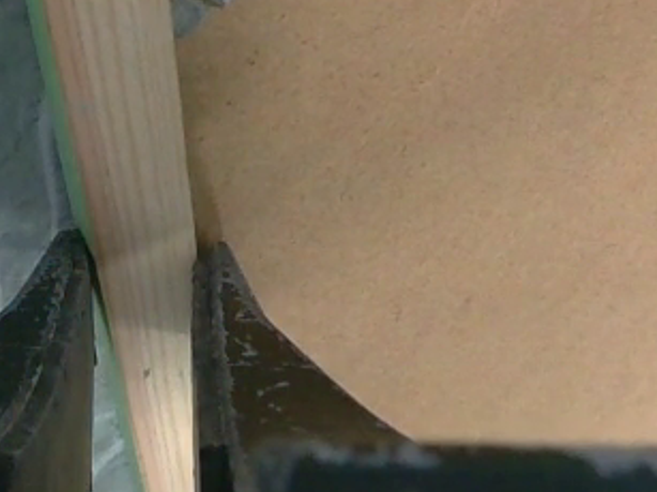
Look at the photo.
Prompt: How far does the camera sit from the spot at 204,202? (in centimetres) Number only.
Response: 14.5

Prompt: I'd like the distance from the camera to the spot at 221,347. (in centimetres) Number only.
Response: 9.8

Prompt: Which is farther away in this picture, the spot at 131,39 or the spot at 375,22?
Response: spot at 375,22

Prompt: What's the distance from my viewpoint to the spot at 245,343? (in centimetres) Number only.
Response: 10.0

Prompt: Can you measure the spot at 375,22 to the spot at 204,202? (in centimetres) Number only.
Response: 3.8

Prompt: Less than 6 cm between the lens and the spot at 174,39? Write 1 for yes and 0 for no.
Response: 0

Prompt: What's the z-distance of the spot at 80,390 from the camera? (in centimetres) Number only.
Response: 9.7

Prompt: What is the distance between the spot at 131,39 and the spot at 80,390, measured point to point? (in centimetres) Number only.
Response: 4.4

